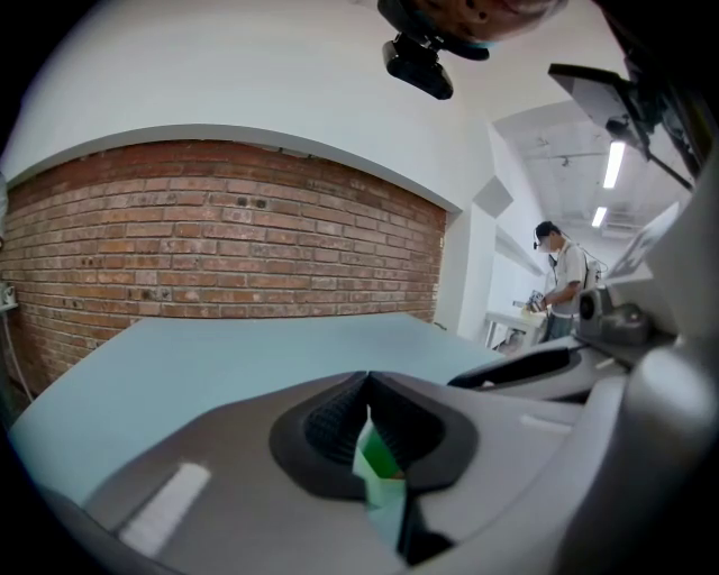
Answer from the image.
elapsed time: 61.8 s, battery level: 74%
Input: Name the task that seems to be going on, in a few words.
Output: Handling a green object with a gripper
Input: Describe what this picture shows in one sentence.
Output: A fisheye view over a grey gripper with black jaws shows a pale blue tabletop in front of a red brick wall, with a person in a cap and white shirt working in the background on the right.
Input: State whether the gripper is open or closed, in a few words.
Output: Mostly closed, with fingertips together
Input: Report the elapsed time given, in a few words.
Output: 61.8 s
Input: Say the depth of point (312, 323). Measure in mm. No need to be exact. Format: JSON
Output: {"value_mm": 630}
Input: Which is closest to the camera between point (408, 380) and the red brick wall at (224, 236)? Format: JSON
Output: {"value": "point (408, 380)"}
